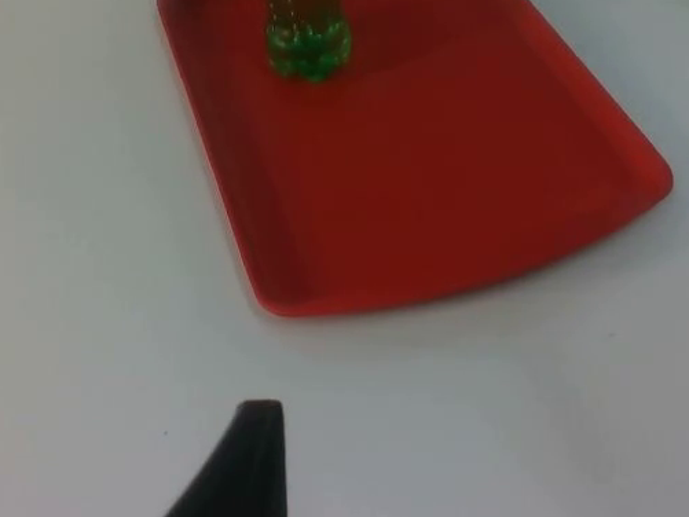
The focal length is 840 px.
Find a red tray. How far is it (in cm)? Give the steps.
Location: (464, 156)
Edge pixels: (210, 163), (564, 43)
Size in the image = sqrt((564 - 210)^2 + (163 - 43)^2) = 374 px
True size: about 25.7 cm
Distance = focal length * true size / size in the image = 840 * 25.7 / 374 = 57.7 cm
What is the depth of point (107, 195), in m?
0.549
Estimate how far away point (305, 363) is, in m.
0.456
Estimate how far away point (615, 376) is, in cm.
43.6
